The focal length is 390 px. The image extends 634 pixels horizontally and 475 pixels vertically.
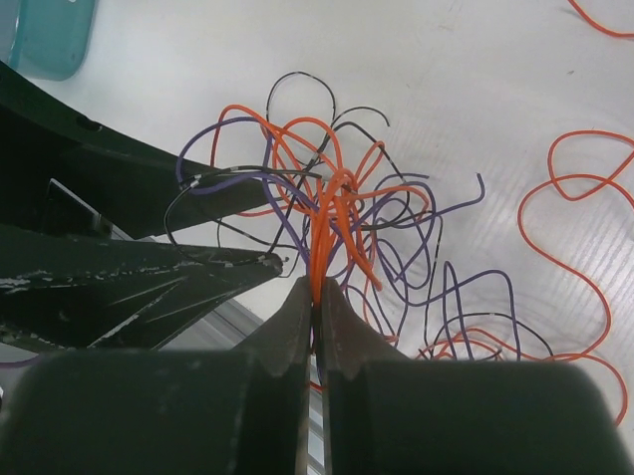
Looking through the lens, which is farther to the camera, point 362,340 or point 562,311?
point 562,311

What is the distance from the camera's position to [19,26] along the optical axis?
42.6cm

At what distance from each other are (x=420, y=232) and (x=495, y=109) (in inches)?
3.76

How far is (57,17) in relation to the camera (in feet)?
1.44

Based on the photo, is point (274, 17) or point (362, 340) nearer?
point (362, 340)

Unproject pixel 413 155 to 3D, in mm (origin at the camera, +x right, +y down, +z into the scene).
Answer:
(70, -60, 280)

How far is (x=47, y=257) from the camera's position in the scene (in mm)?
116

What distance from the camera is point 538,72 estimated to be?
0.24m

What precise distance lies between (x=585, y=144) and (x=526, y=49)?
7.2cm

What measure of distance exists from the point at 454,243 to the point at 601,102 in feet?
0.39

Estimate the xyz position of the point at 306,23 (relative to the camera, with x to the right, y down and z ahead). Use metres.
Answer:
(-0.009, -0.178, 0.321)

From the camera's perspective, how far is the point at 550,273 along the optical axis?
0.24 meters

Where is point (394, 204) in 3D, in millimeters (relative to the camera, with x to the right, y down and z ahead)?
(58, -25, 288)

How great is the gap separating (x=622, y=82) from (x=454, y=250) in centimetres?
13.7

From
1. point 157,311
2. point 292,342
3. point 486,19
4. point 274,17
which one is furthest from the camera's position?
point 274,17

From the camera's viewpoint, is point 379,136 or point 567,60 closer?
point 567,60

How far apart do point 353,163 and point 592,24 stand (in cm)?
16.9

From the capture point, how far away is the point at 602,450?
0.03 metres

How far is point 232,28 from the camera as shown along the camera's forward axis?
35.7cm

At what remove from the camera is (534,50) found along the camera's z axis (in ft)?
0.80

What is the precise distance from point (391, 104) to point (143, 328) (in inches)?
8.95

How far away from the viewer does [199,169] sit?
0.17 meters

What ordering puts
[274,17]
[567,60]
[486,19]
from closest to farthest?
[567,60]
[486,19]
[274,17]
